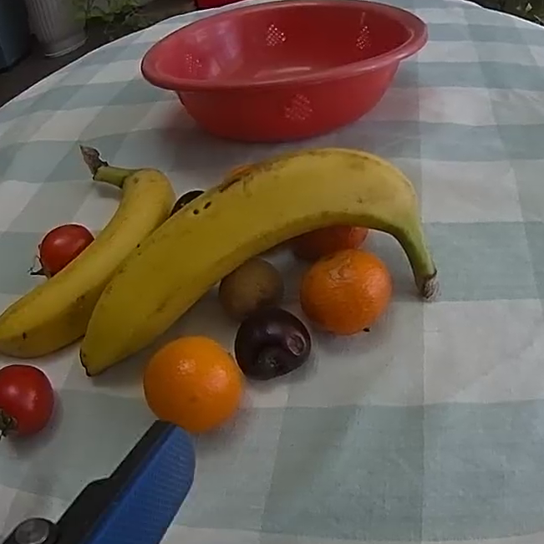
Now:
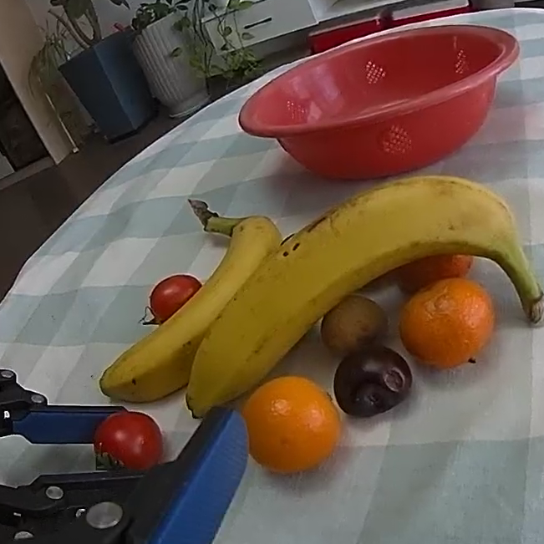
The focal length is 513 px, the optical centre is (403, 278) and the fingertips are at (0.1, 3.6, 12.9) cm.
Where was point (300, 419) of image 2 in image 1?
[207, 378]
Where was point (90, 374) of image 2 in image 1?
out of view
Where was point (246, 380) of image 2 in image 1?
[145, 337]
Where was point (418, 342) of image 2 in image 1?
[319, 308]
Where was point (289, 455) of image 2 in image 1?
[196, 414]
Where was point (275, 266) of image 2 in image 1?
[183, 223]
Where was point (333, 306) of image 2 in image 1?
[235, 267]
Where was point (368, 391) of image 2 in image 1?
[270, 354]
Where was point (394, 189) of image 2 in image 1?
[307, 158]
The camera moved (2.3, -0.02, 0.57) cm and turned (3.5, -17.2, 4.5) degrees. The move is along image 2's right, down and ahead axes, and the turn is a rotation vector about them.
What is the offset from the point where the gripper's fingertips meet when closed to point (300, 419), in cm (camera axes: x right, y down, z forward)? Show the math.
In image 1: (207, 378)
Lens distortion: too large to triangulate
Depth by eye: about 17.3 cm
Right of the camera: about -3.6 cm
Down from the camera: about 4.9 cm
From the fingertips = (right, down, depth) - fingertips = (-3.6, 4.9, 17.3) - (0.1, 3.6, 12.9) = (-3.7, 1.3, 4.4) cm
Between the fingers? no
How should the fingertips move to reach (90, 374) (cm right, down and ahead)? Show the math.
In image 1: out of view, so can't triangulate
Depth by eye: about 26.3 cm
Right of the camera: about -18.8 cm
Down from the camera: about 5.8 cm
From the fingertips = (right, down, depth) - fingertips = (-18.8, 5.8, 26.3) - (0.1, 3.6, 12.9) = (-18.9, 2.2, 13.4) cm
Between the fingers? no
